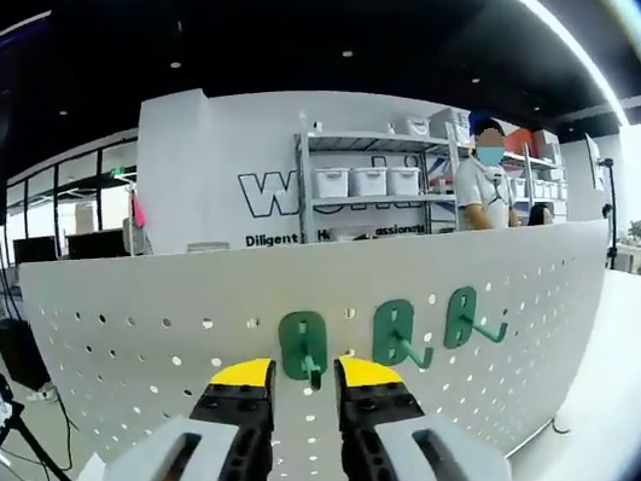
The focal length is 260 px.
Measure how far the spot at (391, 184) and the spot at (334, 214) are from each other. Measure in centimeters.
Roughly 73.9 centimeters.
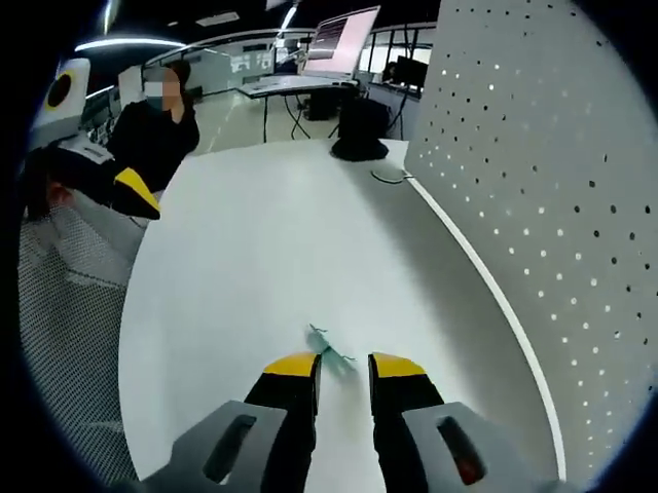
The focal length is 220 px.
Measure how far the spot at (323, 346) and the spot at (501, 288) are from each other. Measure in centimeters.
Roughly 18.1 centimeters.
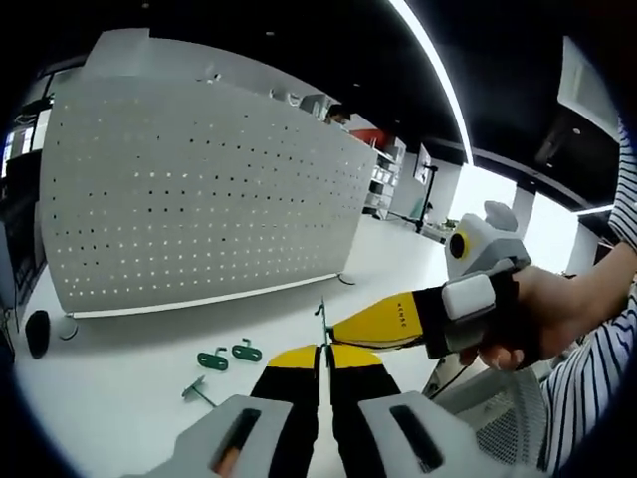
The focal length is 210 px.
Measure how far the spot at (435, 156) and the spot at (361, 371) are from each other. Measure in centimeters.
Roughly 611.3 centimeters.
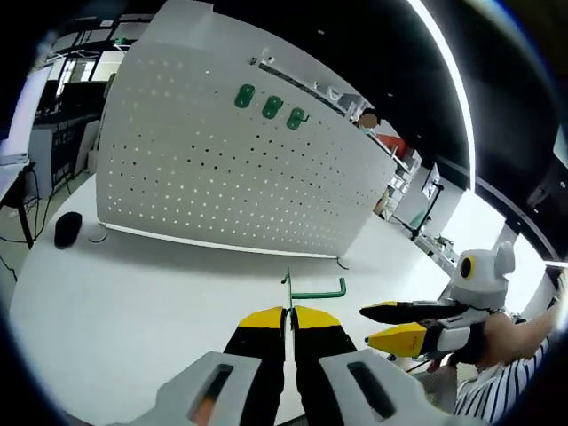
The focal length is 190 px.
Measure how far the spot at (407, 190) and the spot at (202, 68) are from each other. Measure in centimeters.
Roughly 550.4 centimeters.
